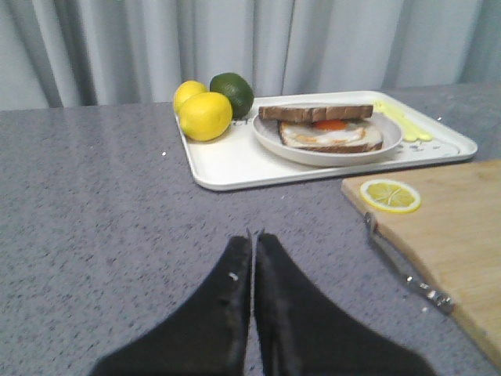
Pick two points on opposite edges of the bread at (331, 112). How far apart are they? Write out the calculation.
Physical span ~ 15.4 cm
Edge pixels: (258, 112), (372, 112)
Apparent span = 372 - 258 = 114 px
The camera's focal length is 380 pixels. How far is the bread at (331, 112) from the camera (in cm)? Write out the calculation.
Distance from the camera = focal length * physical span / apparent span = 380 * 15.4 / 114 = 51.3 cm
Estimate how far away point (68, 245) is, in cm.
34.5
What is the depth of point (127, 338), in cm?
26.4
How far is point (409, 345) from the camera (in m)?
0.27
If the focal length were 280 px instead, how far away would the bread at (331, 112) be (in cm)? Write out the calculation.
Distance from the camera = focal length * physical span / apparent span = 280 * 15.4 / 114 = 37.8 cm
